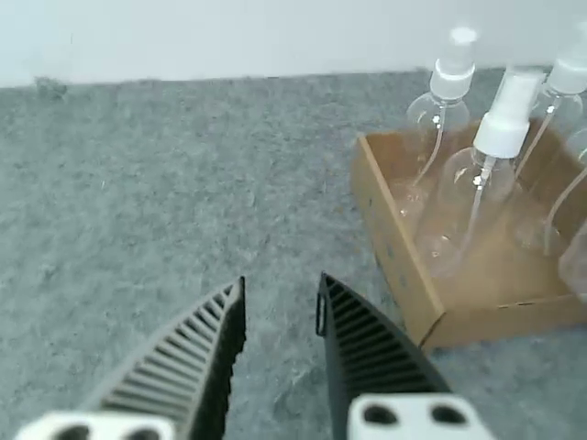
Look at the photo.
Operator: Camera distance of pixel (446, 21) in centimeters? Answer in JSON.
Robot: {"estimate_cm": 46}
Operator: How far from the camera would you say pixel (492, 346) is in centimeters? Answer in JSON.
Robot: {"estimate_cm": 27}
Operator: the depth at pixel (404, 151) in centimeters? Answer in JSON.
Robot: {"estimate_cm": 34}
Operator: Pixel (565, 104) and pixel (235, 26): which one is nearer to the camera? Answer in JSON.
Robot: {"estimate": "pixel (565, 104)"}
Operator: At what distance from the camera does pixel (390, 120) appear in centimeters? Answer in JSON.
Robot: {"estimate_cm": 42}
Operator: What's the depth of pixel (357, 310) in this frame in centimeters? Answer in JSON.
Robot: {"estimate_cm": 11}
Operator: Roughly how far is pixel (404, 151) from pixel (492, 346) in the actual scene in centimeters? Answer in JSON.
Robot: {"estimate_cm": 16}
